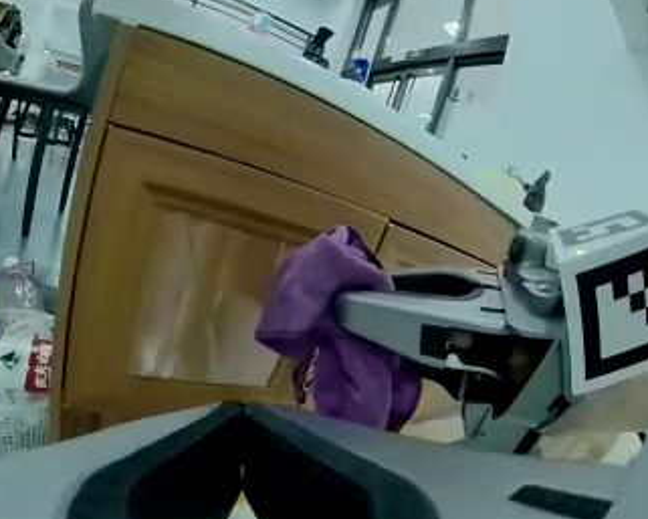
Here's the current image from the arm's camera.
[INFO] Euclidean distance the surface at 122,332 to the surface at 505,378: 29.1 centimeters
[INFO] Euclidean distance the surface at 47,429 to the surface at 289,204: 57.7 centimeters
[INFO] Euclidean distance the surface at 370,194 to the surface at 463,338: 17.8 centimeters
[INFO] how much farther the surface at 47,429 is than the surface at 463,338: 19.0 centimeters
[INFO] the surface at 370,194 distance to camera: 30.5 centimeters
